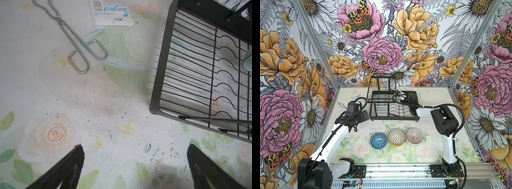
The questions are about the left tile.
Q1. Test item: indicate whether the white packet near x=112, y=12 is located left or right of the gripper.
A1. left

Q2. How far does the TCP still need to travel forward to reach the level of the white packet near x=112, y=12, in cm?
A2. 25.0

